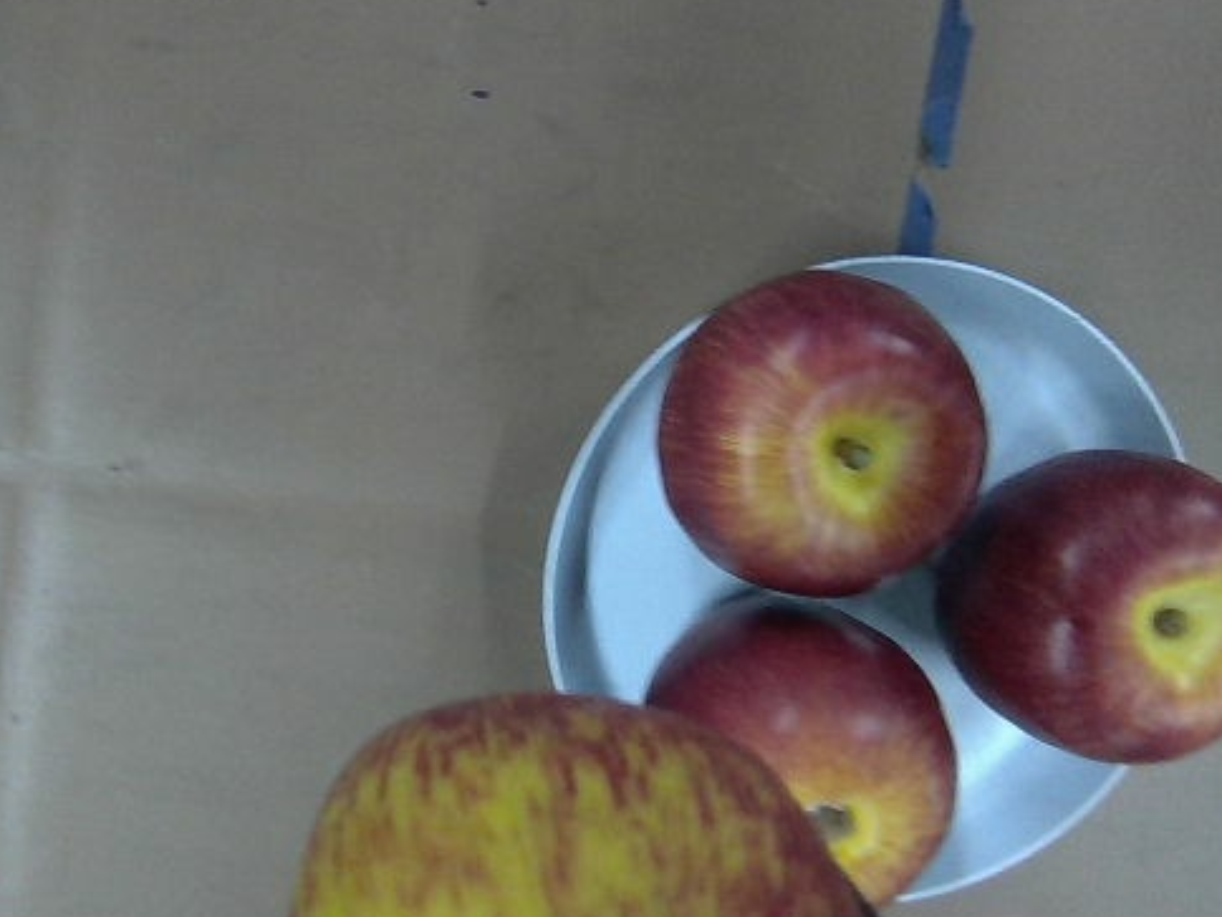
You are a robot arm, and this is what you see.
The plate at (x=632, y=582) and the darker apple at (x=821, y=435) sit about 8.8 centimeters from each other.
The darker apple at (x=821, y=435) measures 7.3 centimeters across.
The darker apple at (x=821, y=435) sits 25.7 centimeters from the camera.
